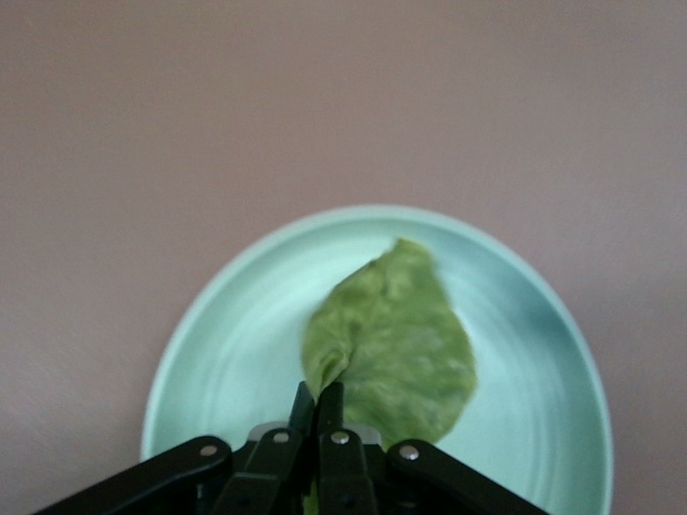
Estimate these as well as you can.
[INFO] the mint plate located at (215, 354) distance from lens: 0.174 meters
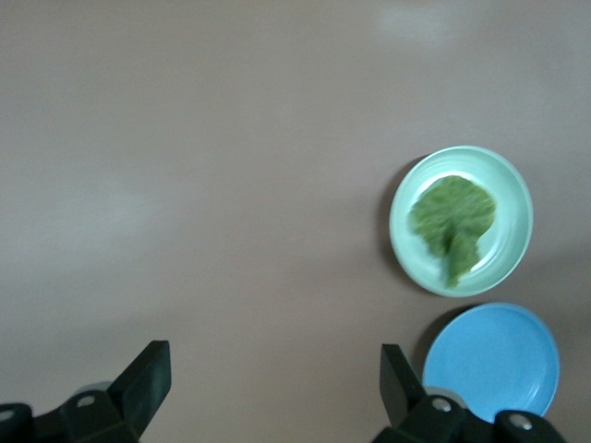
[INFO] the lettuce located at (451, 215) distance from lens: 0.486 meters
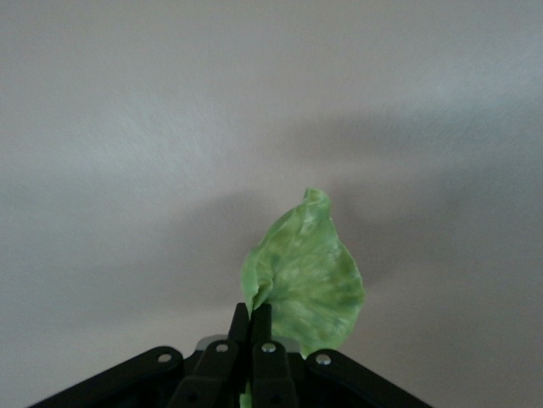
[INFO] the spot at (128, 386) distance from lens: 0.097 meters
